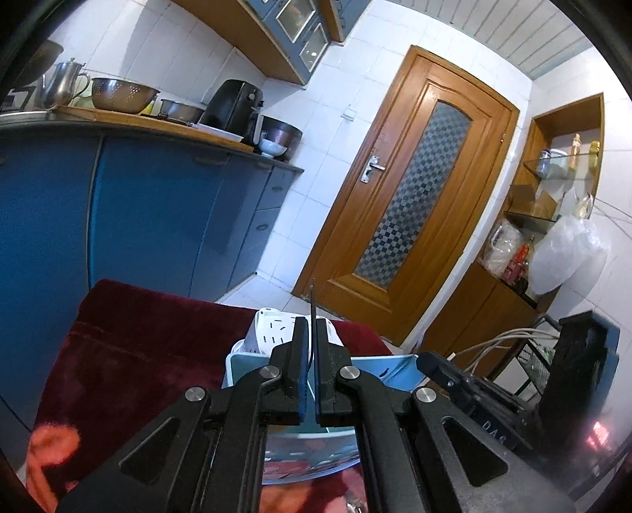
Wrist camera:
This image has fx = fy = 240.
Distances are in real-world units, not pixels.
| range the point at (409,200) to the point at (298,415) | 149 cm |
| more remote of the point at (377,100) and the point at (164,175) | the point at (377,100) |
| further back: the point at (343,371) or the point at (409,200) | the point at (409,200) |
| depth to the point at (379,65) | 114 cm |
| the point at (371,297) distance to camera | 158 cm |
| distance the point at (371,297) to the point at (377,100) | 129 cm |
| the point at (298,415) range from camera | 7 cm |
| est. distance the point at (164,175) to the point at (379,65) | 148 cm |
